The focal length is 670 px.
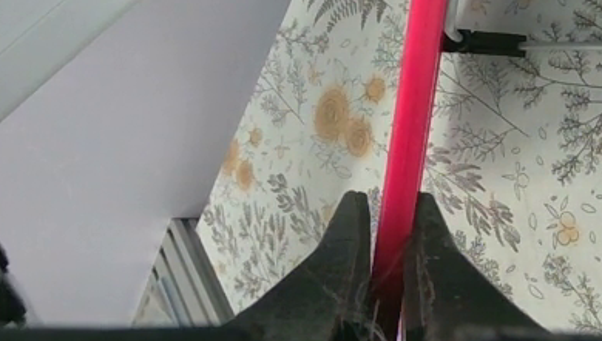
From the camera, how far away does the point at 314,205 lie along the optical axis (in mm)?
542

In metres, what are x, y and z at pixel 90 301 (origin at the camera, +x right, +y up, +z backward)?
(-0.234, -0.146, -0.802)

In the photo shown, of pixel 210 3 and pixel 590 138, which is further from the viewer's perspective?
pixel 210 3

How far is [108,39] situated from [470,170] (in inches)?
13.84

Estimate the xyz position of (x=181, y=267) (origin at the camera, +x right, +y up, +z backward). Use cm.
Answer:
(-12.4, -10.2, -74.1)

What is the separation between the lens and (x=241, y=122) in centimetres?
65.0

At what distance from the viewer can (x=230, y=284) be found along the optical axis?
652mm

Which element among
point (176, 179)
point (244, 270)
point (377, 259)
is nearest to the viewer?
point (377, 259)

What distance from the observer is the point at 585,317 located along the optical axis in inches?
13.16

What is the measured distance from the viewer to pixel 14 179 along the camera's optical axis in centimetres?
65.7

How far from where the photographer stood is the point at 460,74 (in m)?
0.414

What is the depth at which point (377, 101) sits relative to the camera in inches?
18.99

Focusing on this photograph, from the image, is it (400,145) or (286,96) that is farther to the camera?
(286,96)

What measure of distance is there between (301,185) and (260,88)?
11.5 centimetres

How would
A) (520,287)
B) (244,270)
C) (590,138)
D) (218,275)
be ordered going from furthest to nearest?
(218,275) > (244,270) > (520,287) > (590,138)

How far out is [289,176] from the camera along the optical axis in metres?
0.576

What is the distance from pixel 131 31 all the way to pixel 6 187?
19.2 cm

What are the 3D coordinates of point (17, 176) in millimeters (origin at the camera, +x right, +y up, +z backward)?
(-259, -4, -656)

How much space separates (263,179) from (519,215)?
287mm

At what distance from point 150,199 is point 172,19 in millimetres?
217

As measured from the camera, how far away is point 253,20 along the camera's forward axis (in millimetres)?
642

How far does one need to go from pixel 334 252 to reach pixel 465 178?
318 millimetres

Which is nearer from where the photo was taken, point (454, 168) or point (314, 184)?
point (454, 168)
